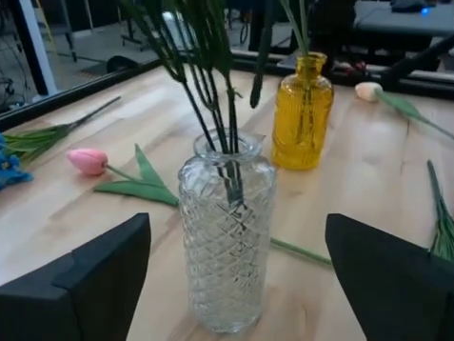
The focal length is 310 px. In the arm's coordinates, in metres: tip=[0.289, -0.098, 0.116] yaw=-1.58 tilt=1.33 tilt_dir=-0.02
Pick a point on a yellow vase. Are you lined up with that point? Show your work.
Yellow vase: at (301, 110)
Where the gripper would land if lowered vertically: below the picture
Gap right in the picture: about 0.091 m
Gap up in the picture: about 0.244 m
Picture right, in the arm's axes = (cos(yaw), sin(yaw)) = (cos(-1.58), sin(-1.58)) = (-0.009, -1.000)
Picture up, in the arm's axes = (-sin(yaw), cos(yaw)) = (1.000, -0.009)
Move = gap right * picture right + gap up * picture up = 0.091 * (-0.009, -1.000) + 0.244 * (1.000, -0.009) = (0.243, -0.093) m
Goal = tip + move = (0.289, -0.098) + (0.243, -0.093) = (0.532, -0.191) m
Length of the move = sqrt(0.243^2 + (-0.093)^2) = 0.260 m
Lined up (within 0.02 m)? 0.260 >= 0.02, so no
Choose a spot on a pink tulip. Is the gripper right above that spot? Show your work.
Pink tulip: at (86, 160)
Where the gripper would land if lowered vertically: below the picture
Gap right in the picture: about -0.152 m
Gap up in the picture: about 0.225 m
Picture right, in the arm's axes = (cos(yaw), sin(yaw)) = (cos(-1.58), sin(-1.58)) = (-0.009, -1.000)
Picture up, in the arm's axes = (-sin(yaw), cos(yaw)) = (1.000, -0.009)
Move = gap right * picture right + gap up * picture up = -0.152 * (-0.009, -1.000) + 0.225 * (1.000, -0.009) = (0.226, 0.150) m
Goal = tip + move = (0.289, -0.098) + (0.226, 0.150) = (0.515, 0.052) m
Length of the move = sqrt(0.226^2 + 0.150^2) = 0.271 m
Lined up (within 0.02 m)? 0.271 >= 0.02, so no
